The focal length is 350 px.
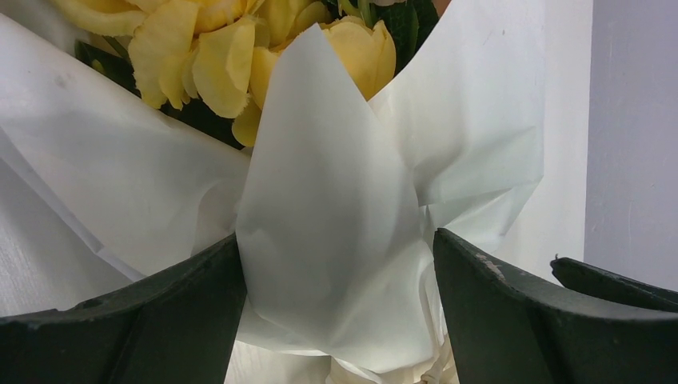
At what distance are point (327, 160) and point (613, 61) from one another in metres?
0.563

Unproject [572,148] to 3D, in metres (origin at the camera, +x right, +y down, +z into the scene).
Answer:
(0.270, -0.053, 0.406)

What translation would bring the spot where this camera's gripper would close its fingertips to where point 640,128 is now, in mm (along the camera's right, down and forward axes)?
(419, -110, 332)

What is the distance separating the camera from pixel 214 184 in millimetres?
129

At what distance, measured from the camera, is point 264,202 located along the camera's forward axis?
0.113 metres

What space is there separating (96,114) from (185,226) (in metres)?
0.046

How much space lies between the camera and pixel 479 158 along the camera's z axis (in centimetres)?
14.4

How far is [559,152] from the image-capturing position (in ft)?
1.240

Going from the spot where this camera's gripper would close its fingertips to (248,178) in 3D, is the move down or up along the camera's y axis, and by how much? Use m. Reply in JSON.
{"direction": "up", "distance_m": 0.023}

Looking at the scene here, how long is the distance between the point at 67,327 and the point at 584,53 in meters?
0.512

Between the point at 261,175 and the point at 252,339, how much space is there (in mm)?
71

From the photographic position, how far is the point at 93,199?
11.1 cm

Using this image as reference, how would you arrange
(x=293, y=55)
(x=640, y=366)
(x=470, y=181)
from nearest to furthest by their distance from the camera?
(x=640, y=366) → (x=293, y=55) → (x=470, y=181)

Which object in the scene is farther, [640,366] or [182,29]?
[182,29]

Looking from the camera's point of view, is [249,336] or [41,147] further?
[249,336]

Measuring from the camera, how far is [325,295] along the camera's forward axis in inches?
4.89

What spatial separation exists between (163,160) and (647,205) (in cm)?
63.5

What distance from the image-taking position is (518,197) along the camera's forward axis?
6.16 inches

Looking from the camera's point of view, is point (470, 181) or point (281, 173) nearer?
point (281, 173)

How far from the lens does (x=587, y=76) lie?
416mm

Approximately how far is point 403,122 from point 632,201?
0.564 metres

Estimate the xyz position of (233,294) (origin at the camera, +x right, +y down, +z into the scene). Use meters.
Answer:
(-0.040, 0.037, 0.124)

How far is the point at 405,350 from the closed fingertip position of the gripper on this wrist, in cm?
6.1

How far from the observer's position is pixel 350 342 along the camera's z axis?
0.136 meters

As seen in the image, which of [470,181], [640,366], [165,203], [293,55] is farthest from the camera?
[470,181]

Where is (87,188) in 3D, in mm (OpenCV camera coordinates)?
(-82, -1, 109)

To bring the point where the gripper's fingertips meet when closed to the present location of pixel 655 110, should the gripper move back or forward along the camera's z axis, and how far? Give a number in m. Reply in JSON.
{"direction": "forward", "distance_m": 0.315}
